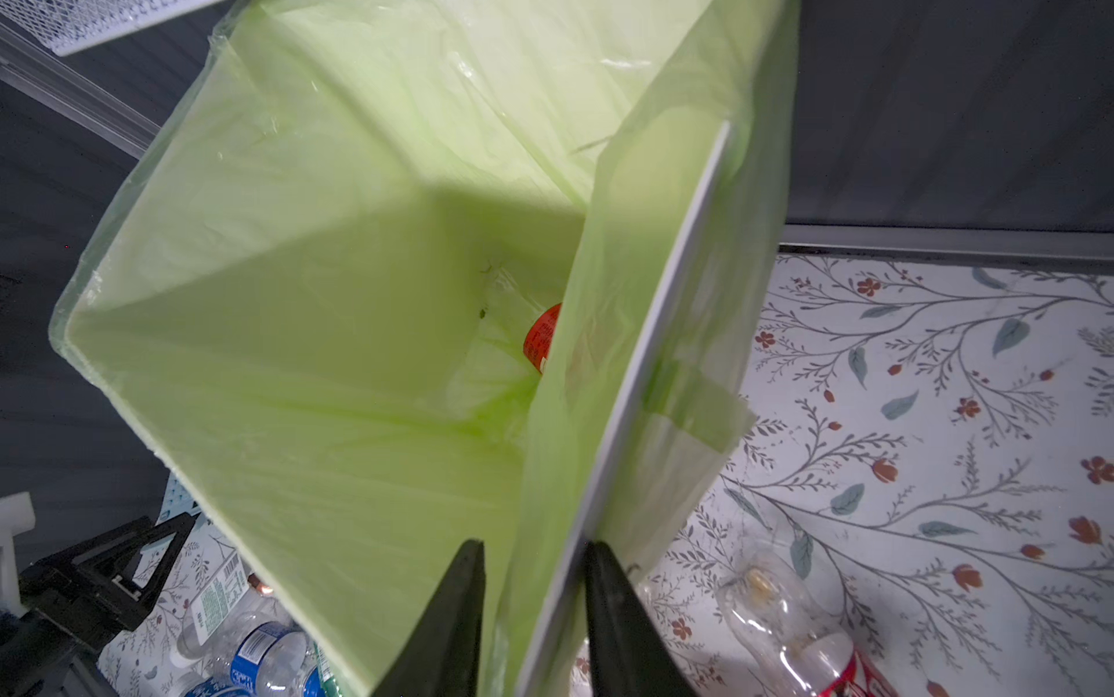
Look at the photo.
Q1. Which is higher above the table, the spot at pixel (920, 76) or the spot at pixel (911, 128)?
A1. spot at pixel (920, 76)

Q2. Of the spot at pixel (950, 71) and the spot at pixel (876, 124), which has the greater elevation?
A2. spot at pixel (950, 71)

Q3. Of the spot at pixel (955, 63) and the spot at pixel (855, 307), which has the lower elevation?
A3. spot at pixel (855, 307)

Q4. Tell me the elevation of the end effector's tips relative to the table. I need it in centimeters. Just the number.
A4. 30.4

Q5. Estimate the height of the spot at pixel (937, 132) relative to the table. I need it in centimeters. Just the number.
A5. 9.5

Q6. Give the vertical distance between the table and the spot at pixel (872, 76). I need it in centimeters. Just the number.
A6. 14.7

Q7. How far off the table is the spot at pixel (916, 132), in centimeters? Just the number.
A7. 9.6

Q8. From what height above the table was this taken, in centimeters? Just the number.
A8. 40.2

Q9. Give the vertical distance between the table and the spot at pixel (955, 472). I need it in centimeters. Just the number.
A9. 0.0

